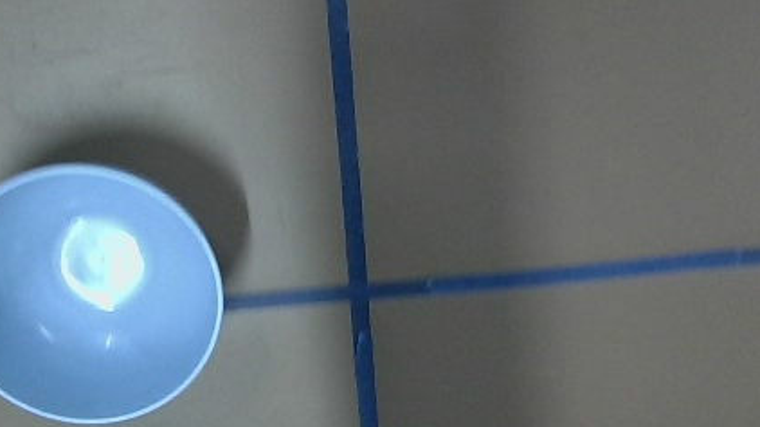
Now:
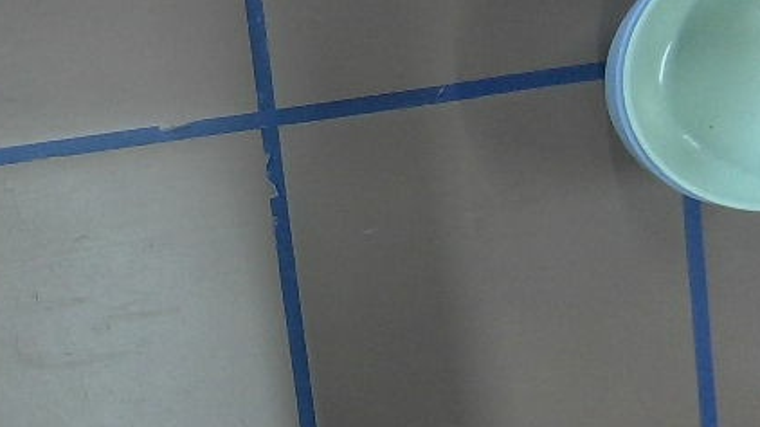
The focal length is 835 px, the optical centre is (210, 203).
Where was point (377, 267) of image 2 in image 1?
[445, 20]
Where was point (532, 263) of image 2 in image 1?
[635, 20]
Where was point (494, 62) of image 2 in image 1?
out of view
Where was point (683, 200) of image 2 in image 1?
out of view
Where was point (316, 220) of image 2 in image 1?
out of view
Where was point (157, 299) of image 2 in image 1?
[178, 54]
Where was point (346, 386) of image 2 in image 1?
[397, 163]
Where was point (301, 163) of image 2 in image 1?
out of view
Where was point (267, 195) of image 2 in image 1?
out of view
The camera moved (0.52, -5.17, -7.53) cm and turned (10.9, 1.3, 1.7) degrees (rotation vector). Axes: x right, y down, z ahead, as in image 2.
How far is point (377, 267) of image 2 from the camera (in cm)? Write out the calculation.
Match in image 1: (445, 20)
Lens distortion: small
Without the rotation = (445, 20) rotated by (-10.9, -1.3, -1.7) degrees = (416, 176)
Disparity in y = 176 - 267 = -91 px
Pixels from centre = 176 - 203 = -27 px
Depth = (focal length · move down - pixels from centre · move ahead) / disparity = (835 · (-5.17) - (-27) · (-7.53)) / (-91) = (-4316.95 - 203.31) / (-91) = -4520.26 / (-91) = 49.7 cm
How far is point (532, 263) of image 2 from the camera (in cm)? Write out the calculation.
Match in image 1: (635, 20)
Lens distortion: small
Without the rotation = (635, 20) rotated by (-10.9, -1.3, -1.7) degrees = (598, 171)
Disparity in y = 171 - 263 = -92 px
Pixels from centre = 171 - 203 = -32 px
Depth = (focal length · move down - pixels from centre · move ahead) / disparity = (835 · (-5.17) - (-32) · (-7.53)) / (-92) = (-4316.95 - 240.96) / (-92) = -4557.91 / (-92) = 49.5 cm
